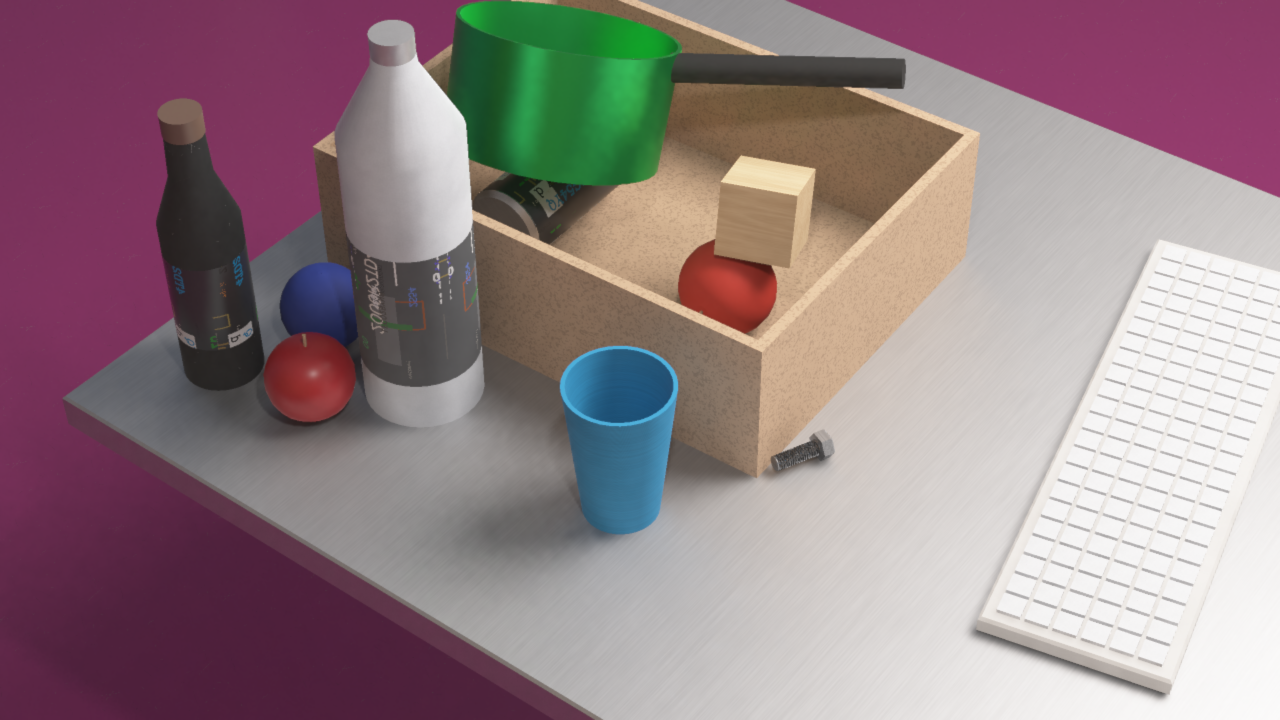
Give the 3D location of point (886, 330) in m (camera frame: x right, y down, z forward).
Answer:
(0.185, -0.022, 1.675)

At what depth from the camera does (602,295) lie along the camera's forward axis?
5.125 feet

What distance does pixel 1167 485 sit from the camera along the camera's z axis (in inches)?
60.79

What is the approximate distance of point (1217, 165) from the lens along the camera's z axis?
284.8 cm

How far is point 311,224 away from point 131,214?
1066 millimetres

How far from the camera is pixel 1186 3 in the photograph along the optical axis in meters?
3.12

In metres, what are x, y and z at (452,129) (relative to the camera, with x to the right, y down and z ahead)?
(-0.124, -0.152, 1.476)

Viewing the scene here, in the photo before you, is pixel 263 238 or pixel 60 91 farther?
pixel 60 91

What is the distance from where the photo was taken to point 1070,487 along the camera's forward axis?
60.76 inches

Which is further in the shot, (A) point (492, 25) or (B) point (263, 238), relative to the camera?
(B) point (263, 238)

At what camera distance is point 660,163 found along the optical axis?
1843 mm

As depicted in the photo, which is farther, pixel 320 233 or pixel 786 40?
pixel 786 40

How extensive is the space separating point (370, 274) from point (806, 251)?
0.39 metres

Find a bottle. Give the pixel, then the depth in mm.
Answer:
(410, 237), 1498 mm

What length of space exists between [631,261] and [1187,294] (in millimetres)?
427

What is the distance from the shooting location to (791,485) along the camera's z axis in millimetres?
1570

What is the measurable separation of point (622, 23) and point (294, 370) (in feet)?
1.26

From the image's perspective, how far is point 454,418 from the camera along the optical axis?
63.78 inches
